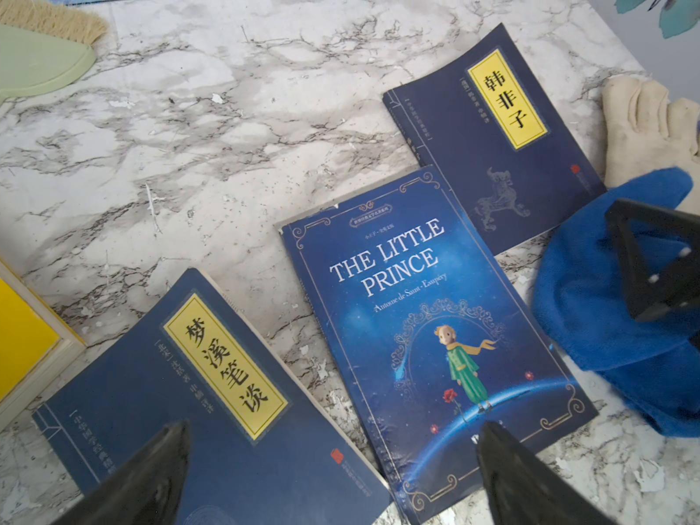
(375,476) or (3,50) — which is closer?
(375,476)

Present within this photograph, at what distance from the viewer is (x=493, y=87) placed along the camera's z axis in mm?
292

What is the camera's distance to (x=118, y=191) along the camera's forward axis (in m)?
0.220

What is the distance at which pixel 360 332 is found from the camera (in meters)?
0.210

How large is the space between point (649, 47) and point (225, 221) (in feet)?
1.875

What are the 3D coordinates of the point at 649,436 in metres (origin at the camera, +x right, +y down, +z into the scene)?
(0.231, 0.127, 0.247)

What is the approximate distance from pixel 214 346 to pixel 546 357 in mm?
226

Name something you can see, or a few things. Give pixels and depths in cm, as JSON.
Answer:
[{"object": "yellow label", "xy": [227, 368], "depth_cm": 17.4}]

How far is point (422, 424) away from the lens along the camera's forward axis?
199mm

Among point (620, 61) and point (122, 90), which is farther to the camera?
point (620, 61)

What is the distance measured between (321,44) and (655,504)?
0.464 metres

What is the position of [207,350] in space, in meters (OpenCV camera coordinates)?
(-0.089, 0.051, 0.176)

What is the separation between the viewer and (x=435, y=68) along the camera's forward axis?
330mm

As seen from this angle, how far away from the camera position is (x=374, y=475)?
172 millimetres

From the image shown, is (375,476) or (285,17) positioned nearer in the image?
(375,476)

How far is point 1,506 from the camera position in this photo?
14.9 cm

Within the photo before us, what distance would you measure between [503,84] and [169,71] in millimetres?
314

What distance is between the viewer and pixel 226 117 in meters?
0.262
